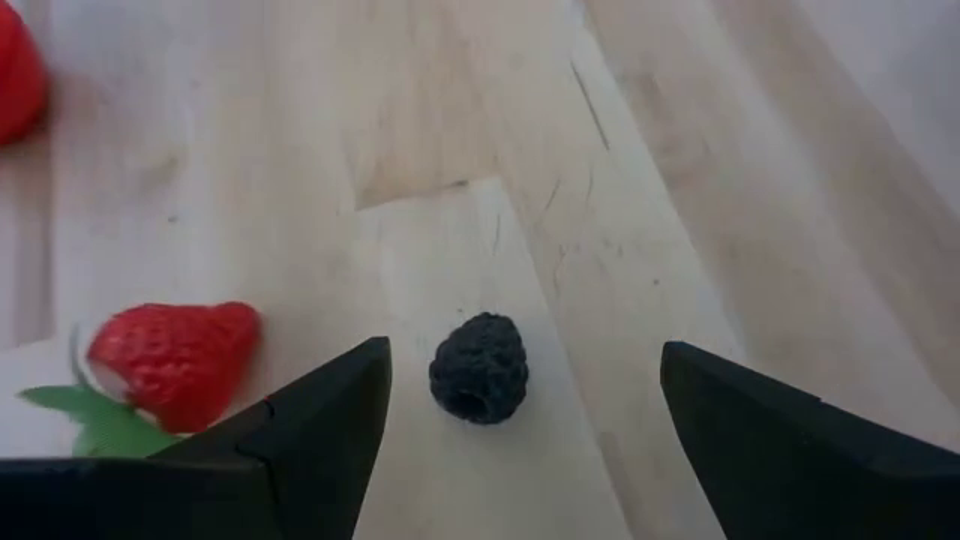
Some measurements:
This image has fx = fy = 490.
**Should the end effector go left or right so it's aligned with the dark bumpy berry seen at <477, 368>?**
My answer: left.

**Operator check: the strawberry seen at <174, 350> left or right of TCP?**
Confirmed: left.

